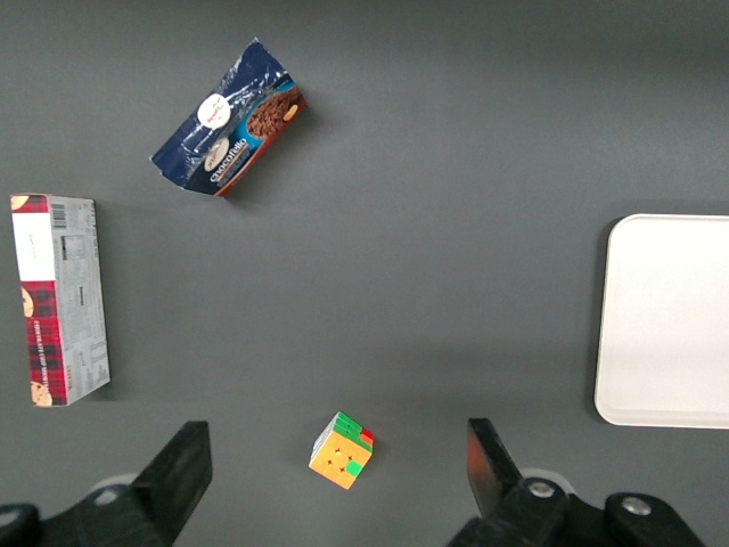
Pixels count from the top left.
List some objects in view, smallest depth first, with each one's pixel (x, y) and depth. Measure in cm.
- blue cookie package: [256, 99], 42.8 cm
- red white cookie box: [56, 243], 46.9 cm
- rubik's cube: [342, 450], 51.8 cm
- white plastic tray: [663, 356], 55.5 cm

